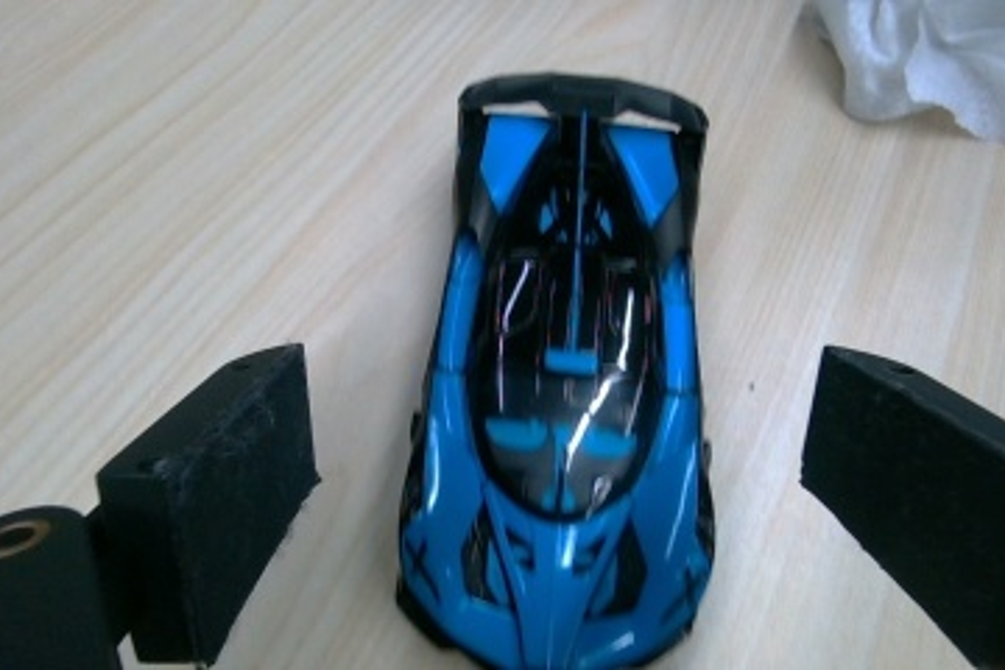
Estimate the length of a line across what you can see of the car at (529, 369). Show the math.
Actual size ≈ 6.3 cm
Opposite edges: (427, 366), (698, 375)
Size in the image = √((698 − 427)² + (375 − 366)²) = 271 px
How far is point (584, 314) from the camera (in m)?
0.144
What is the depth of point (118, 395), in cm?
16.0
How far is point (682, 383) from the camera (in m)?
0.140
